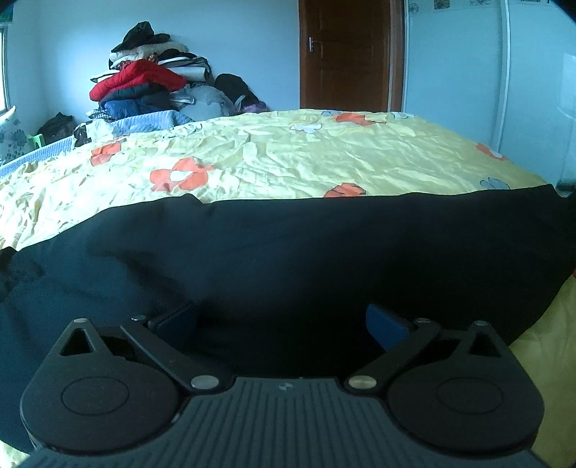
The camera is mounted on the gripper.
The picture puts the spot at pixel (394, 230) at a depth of 18.9 centimeters.
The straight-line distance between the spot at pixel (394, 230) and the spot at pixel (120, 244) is 20.1 centimeters.
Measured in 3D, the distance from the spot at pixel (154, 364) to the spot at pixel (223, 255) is 9.3 centimeters.
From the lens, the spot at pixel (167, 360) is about 6.7 centimeters away.
